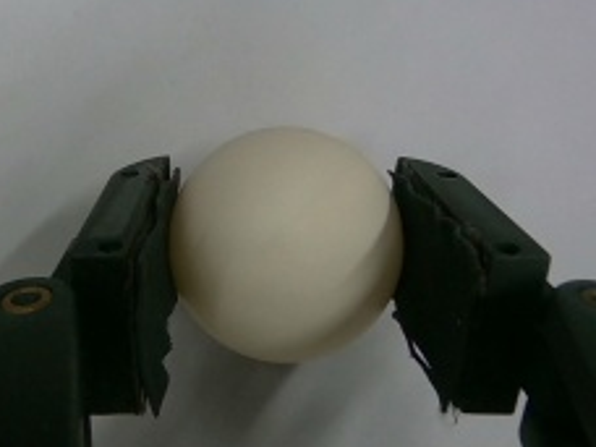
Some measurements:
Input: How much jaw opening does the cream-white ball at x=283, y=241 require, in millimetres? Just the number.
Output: 33
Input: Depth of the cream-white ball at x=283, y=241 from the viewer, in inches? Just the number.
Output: 2.9
